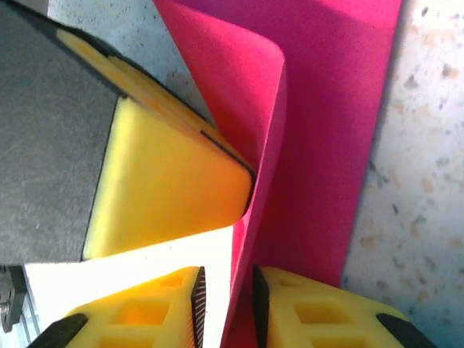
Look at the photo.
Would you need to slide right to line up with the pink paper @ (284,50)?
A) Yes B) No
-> A) Yes
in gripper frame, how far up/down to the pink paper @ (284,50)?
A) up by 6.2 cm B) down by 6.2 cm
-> A) up by 6.2 cm
